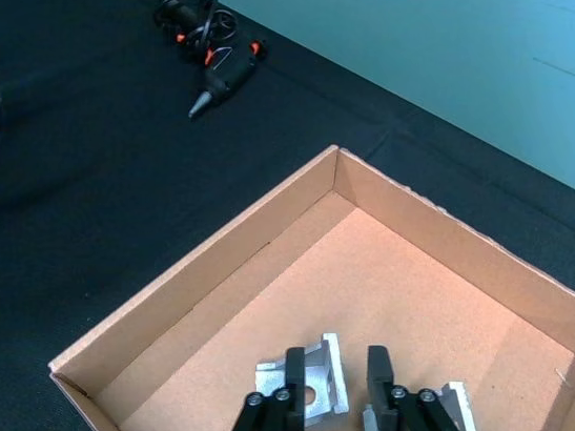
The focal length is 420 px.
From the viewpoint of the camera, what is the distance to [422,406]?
0.132m

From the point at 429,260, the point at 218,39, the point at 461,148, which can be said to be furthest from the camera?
the point at 218,39

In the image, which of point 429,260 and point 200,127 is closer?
point 429,260

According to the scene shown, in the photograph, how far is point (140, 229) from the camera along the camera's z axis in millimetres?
277

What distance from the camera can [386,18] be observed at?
25.55 inches

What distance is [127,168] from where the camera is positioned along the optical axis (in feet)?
1.020

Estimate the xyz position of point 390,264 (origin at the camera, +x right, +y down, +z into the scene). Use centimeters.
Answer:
(6.6, 3.1, 26.2)

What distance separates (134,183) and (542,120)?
1.794 ft

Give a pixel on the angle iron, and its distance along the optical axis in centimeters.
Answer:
(323,384), 16.9 centimeters

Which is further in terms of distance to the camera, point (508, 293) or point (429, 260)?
point (429, 260)

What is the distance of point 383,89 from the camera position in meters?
0.381

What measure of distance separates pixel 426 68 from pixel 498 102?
0.125 metres

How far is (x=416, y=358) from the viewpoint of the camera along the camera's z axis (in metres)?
0.224

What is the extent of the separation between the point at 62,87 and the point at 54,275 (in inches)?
7.68

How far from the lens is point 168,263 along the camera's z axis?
0.262 metres

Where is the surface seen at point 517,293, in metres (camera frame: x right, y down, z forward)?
(0.134, 0.046, 0.235)

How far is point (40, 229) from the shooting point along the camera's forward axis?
10.77 inches

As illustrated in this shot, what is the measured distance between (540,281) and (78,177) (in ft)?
1.010
